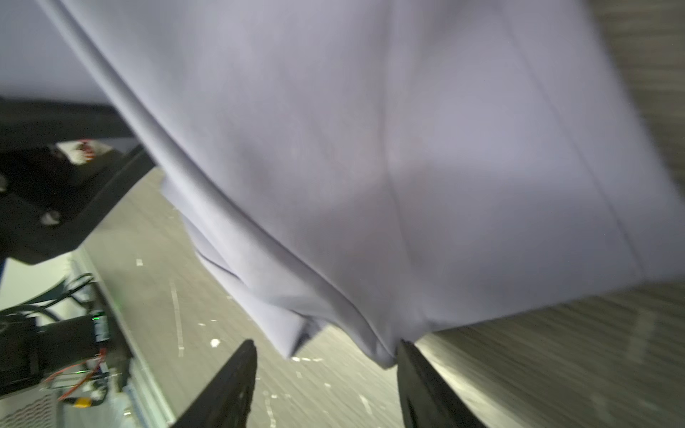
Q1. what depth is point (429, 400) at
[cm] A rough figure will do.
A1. About 7 cm.

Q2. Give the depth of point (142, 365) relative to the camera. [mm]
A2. Estimated at 316 mm.

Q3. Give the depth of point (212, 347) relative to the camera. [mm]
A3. The camera is 221 mm from point (212, 347).

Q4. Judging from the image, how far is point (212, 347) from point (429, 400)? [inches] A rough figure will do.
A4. Around 8 in, point to point.

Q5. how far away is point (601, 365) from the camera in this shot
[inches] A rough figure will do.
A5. I'd estimate 3 in.

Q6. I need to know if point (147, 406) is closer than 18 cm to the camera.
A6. no

